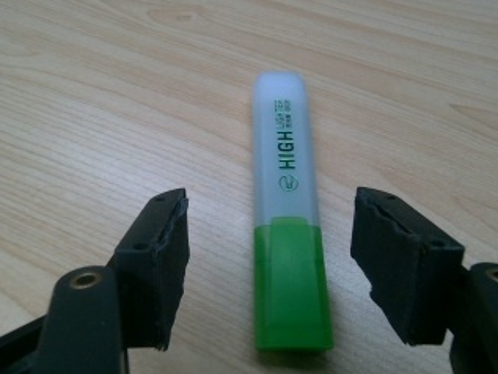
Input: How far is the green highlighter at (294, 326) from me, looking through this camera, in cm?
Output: I'd estimate 10.4 centimeters.
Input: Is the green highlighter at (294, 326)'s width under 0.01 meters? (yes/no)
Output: No.
